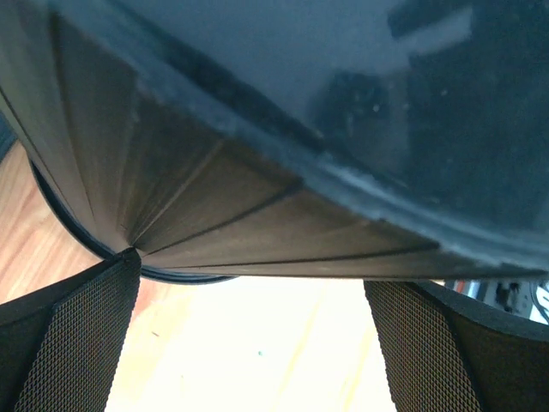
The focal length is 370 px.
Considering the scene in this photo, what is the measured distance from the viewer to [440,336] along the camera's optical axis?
91mm

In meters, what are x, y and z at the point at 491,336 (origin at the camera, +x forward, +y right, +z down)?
(0.072, 0.041, 0.025)

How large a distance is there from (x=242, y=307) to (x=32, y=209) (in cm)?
17.4

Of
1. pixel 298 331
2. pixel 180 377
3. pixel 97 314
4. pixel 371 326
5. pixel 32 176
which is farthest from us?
pixel 371 326

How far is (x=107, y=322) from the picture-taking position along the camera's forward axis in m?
0.11

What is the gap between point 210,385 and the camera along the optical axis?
0.943 feet

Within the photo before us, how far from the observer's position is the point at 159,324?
27.7 centimetres

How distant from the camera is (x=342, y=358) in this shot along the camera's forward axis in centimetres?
33.5

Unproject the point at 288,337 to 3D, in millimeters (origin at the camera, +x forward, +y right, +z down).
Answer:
(317, 12, 113)

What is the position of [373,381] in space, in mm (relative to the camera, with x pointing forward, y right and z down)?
(345, 91, 162)

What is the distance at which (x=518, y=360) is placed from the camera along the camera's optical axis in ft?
0.21

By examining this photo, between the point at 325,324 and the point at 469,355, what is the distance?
26.3 centimetres

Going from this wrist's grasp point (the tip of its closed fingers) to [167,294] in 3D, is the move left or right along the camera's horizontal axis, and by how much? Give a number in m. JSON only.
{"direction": "left", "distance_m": 0.073}

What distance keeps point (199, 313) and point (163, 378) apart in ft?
0.18

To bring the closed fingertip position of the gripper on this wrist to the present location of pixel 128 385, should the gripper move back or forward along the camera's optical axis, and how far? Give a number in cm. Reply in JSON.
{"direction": "forward", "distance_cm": 11.5}

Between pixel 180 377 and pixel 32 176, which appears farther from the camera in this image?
pixel 180 377

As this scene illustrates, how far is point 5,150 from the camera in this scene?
231 millimetres

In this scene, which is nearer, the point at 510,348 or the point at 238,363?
the point at 510,348

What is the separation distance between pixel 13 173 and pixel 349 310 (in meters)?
0.29

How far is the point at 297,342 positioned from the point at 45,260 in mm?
210

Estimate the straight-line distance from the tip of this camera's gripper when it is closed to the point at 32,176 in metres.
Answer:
0.20

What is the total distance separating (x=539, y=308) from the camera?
0.43m

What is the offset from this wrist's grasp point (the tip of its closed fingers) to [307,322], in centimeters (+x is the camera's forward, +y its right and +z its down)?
(17.6, 3.8, 8.2)

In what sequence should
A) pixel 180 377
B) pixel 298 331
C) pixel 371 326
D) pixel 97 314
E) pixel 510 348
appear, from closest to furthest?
pixel 510 348 → pixel 97 314 → pixel 180 377 → pixel 298 331 → pixel 371 326

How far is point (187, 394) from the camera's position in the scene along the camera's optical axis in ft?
0.92

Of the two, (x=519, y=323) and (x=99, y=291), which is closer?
(x=519, y=323)
